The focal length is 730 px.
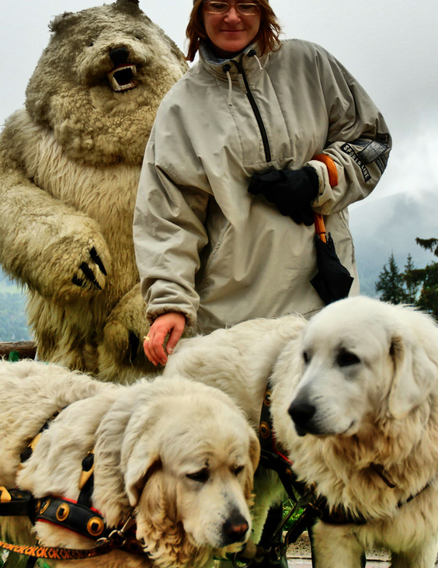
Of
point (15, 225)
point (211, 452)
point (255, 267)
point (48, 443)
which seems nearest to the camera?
point (211, 452)

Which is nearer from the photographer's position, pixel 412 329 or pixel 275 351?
pixel 412 329

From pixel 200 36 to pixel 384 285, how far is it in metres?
35.1

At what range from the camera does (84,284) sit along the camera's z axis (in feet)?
12.1

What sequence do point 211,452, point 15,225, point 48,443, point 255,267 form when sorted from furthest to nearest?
point 15,225
point 255,267
point 48,443
point 211,452

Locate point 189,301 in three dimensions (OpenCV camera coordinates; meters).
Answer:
(-0.11, 0.07, 2.74)

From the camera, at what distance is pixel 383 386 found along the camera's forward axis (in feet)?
6.46

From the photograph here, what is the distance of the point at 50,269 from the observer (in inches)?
147

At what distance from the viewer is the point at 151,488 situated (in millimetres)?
2034

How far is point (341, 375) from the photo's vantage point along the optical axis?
6.36ft

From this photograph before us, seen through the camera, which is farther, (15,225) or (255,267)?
(15,225)

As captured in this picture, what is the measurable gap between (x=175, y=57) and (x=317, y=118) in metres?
1.62

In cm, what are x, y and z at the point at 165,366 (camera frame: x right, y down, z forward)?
(-20, 31, 274)

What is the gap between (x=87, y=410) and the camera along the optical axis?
7.76ft

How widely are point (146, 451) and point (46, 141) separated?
257 cm

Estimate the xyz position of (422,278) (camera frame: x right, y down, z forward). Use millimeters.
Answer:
(7258, -188, 26070)

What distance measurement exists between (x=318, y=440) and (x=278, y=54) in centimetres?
163

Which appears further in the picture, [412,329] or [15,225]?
[15,225]

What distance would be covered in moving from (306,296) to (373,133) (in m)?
0.76

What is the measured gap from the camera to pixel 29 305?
4.13 m

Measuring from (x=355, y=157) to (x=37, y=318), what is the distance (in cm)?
205

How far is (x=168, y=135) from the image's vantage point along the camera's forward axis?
9.45 ft

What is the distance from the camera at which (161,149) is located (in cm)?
288
